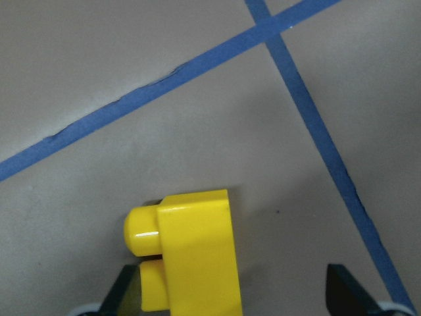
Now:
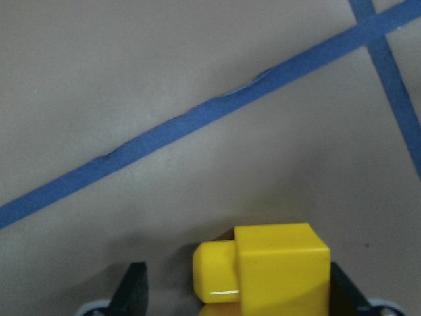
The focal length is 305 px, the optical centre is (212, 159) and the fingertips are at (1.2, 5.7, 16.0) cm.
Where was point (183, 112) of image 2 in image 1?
[116, 99]
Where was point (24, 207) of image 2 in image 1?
out of view
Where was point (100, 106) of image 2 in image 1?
[49, 96]
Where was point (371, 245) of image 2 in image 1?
[281, 212]
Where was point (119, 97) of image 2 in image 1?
[63, 88]
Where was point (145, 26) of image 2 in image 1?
[84, 30]
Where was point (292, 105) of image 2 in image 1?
[206, 91]
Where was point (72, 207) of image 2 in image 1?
[27, 178]
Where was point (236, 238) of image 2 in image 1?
[161, 202]
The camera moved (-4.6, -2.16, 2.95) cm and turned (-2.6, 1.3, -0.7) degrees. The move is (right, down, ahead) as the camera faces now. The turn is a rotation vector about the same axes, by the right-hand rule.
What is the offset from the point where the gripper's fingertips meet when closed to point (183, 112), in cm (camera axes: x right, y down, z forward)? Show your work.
Match in image 1: (116, 99)
Lens distortion: small
Corrected for the turn = (116, 99) rotated by (2.6, -1.3, 0.7) degrees = (108, 83)
Disparity in x = 108 - 183 = -75 px
Pixels from centre = 108 - 212 = -104 px
Depth = (focal length * move right - pixels from centre * move ahead) / disparity = (305 * (-4.6) - (-104) * 2.95) / (-75) = (-1403 - (-306.8)) / (-75) = -1096.2 / (-75) = 14.6 cm
Right of the camera = (x - centre x) * depth / focal length = (183 - 212) * 14.6 / 305 = -1.4 cm
Down from the camera = (y - centre y) * depth / focal length = (112 - 159) * 14.6 / 305 = -2.2 cm
From the fingertips = (right, down, depth) - fingertips = (-1.4, -2.2, 14.6) - (1.2, 5.7, 16.0) = (-2.6, -7.9, -1.4) cm
Would closing now pinch that exact spot? no
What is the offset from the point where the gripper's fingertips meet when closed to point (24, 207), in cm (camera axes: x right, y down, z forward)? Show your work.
Match in image 1: out of view, so can't triangulate
Estimated depth: about 15.2 cm
Right of the camera = (x - centre x) * depth / focal length = (24 - 212) * 15.2 / 305 = -9.4 cm
Down from the camera = (y - centre y) * depth / focal length = (207 - 159) * 15.2 / 305 = 2.4 cm
From the fingertips = (right, down, depth) - fingertips = (-9.4, 2.4, 15.2) - (1.2, 5.7, 16.0) = (-10.6, -3.3, -0.8) cm
Would closing now pinch that exact spot? no
